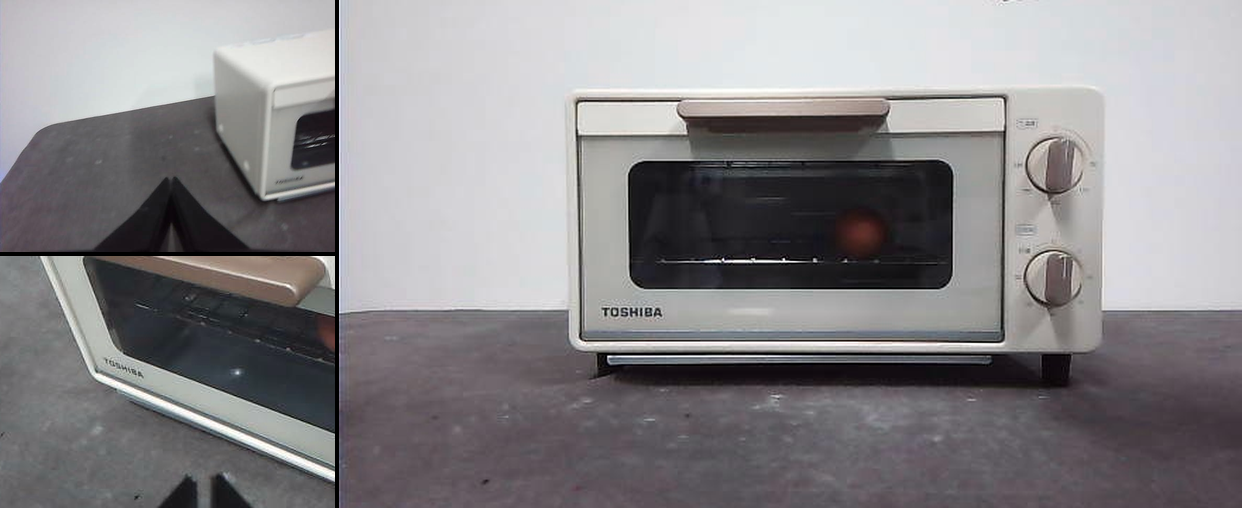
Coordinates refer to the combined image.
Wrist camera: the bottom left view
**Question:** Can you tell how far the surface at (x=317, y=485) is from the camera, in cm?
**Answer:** About 36.7 cm from the camera.

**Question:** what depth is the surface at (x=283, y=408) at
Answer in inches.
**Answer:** Approximately 13.2 in.

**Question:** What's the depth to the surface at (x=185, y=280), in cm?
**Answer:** The camera is 25.6 cm from the surface at (x=185, y=280).

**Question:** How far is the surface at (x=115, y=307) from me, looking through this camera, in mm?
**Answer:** 396 mm, roughly.

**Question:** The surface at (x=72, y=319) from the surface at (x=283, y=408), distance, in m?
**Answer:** I get 0.176 m.

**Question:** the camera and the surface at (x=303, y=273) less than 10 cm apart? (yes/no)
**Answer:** no

